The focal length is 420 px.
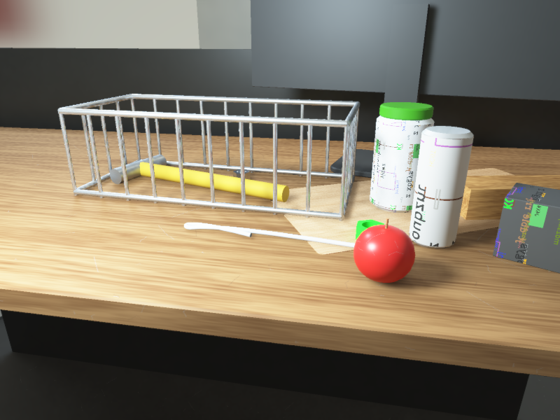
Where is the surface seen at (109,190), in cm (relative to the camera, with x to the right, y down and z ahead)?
(-27.7, -3.2, 68.4)

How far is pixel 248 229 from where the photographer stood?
0.526m

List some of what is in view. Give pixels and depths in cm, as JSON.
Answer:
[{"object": "hammer", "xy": [198, 179], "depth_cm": 67.9}, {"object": "can", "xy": [439, 185], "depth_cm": 45.8}, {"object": "jar", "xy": [397, 154], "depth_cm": 55.8}, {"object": "monitor", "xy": [408, 50], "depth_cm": 70.0}]

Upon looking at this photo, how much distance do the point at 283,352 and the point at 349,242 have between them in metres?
0.973

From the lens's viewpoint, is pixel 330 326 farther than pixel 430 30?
No

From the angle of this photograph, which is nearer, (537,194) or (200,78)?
(537,194)

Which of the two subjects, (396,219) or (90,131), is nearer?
(396,219)

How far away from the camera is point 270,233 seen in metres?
0.518

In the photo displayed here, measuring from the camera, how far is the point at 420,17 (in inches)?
26.64

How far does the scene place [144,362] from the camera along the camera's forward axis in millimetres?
1503

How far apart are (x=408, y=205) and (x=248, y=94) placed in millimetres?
641

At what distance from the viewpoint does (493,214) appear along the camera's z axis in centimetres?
56.9

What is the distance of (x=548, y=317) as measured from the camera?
1.212 feet

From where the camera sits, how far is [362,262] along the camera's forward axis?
1.334 ft

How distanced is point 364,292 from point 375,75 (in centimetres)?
48.7

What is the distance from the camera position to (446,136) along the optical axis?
1.442 ft

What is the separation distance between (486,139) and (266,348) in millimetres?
906

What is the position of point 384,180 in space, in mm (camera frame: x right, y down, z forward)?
(144, -40, 581)
